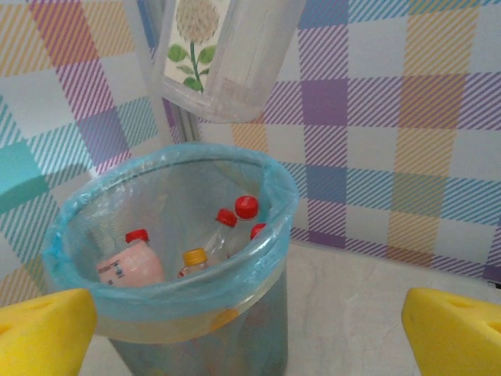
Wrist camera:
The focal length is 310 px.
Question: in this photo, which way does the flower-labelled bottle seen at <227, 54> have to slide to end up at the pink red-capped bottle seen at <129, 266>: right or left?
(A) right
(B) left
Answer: (B)

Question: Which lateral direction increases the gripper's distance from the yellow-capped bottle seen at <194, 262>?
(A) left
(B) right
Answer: (B)

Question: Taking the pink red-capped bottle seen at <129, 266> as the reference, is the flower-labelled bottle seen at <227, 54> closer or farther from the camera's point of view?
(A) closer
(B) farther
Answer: (A)

